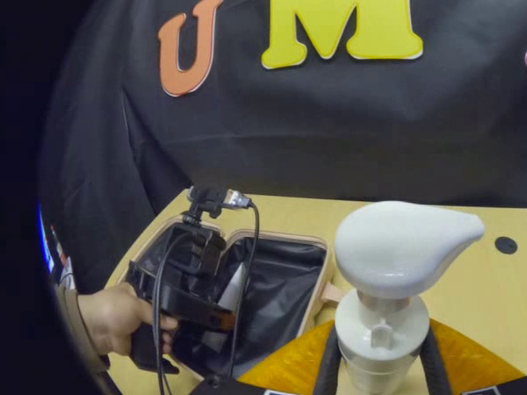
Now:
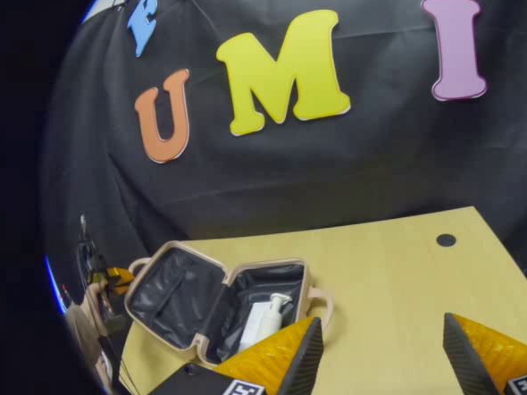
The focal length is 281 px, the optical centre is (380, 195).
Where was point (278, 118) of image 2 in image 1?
[325, 52]
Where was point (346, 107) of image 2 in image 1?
[416, 52]
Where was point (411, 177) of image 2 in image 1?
[474, 156]
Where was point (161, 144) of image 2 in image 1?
[178, 74]
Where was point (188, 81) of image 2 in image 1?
[222, 5]
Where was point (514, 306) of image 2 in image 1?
out of view
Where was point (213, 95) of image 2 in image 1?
[248, 20]
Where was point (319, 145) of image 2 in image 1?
[372, 94]
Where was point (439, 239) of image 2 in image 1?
[497, 243]
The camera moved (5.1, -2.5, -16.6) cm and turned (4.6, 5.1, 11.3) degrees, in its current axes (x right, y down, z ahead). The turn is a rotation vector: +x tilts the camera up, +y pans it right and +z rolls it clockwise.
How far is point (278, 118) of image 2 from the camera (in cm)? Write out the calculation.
Match in image 1: (325, 52)
Lens distortion: too large to triangulate
Depth ≈ 68.3 cm
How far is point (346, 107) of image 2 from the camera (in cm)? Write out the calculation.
Match in image 1: (416, 52)
Lens distortion: too large to triangulate
Depth ≈ 67.0 cm
